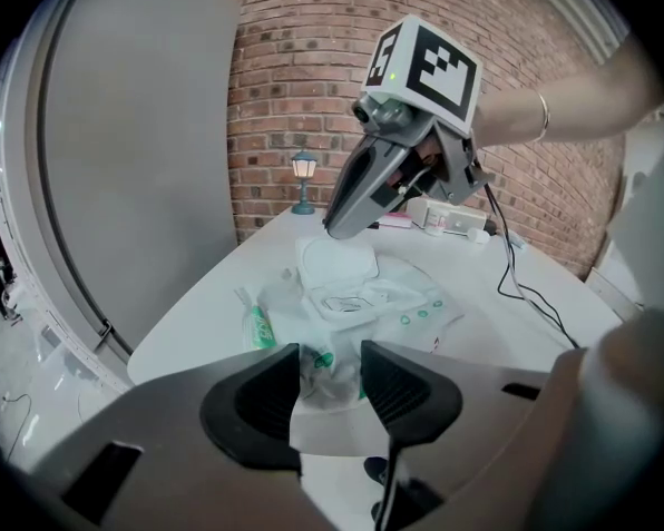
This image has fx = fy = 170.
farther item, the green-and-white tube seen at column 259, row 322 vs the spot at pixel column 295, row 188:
spot at pixel column 295, row 188
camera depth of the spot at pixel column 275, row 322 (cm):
12.1
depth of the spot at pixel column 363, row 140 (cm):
15.6
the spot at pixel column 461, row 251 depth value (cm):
35.0
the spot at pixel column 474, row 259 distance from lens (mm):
315
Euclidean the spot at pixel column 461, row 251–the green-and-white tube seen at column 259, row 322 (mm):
444
